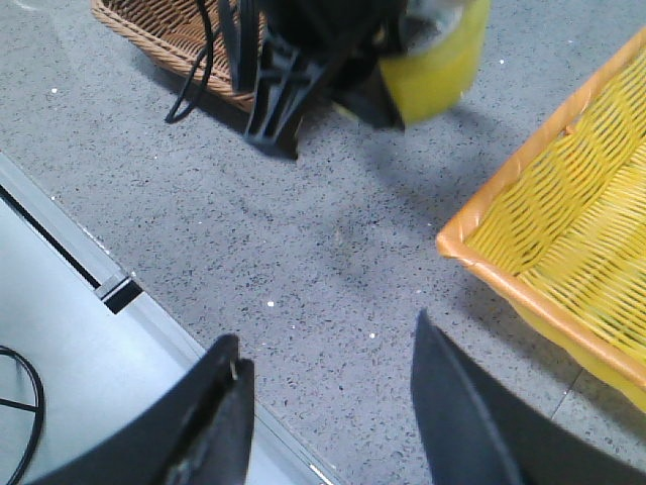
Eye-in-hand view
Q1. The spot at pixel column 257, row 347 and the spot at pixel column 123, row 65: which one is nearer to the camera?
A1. Pretty sure it's the spot at pixel column 257, row 347.

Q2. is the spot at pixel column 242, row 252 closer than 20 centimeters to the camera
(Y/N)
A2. N

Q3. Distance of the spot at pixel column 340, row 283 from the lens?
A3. It's roughly 35.0 centimeters from the lens.

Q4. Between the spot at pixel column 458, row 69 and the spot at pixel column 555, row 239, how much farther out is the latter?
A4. The gap is 4.7 centimeters.

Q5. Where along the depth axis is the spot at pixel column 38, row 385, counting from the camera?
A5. 104.2 centimeters from the camera.

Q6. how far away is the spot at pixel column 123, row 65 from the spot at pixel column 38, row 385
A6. Roughly 81.3 centimeters.

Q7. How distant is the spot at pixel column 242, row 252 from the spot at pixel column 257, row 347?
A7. Approximately 7.7 centimeters.

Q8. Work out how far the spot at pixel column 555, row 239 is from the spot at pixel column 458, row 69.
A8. ~13.4 centimeters

